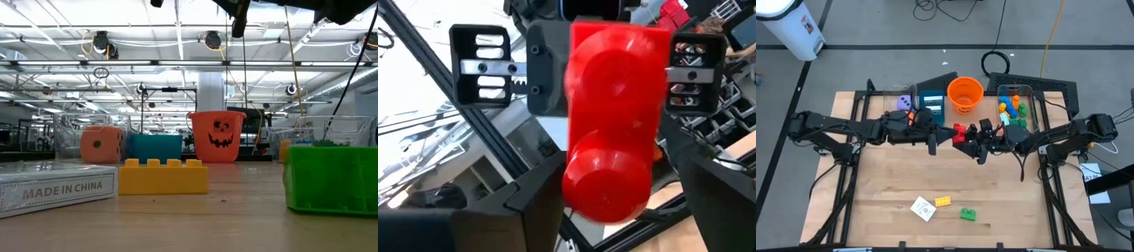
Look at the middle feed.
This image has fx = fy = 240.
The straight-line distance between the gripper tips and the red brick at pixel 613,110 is 37 mm.
